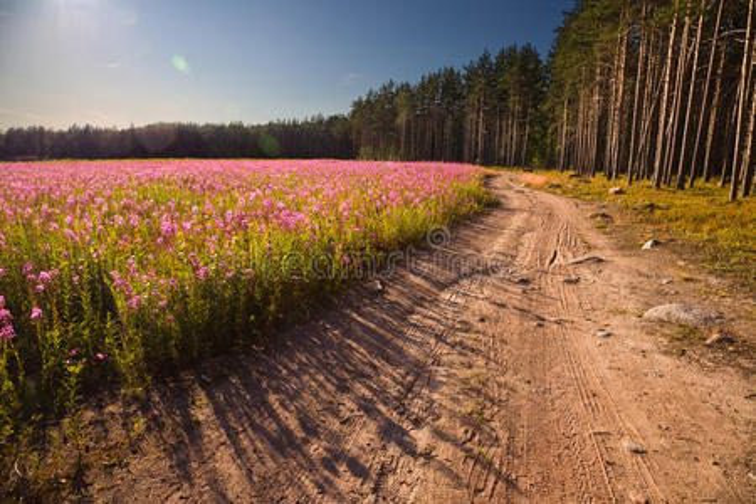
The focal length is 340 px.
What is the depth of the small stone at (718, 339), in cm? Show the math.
Opposite edges: (704, 343), (732, 338)
Real size ~ 31.3 cm
Apparent size = sqrt((732 - 704)**2 + (343 - 338)**2) = 28 px
Depth = focal length * real size / apparent size = 340 * 31.3 / 28 = 380.1 cm
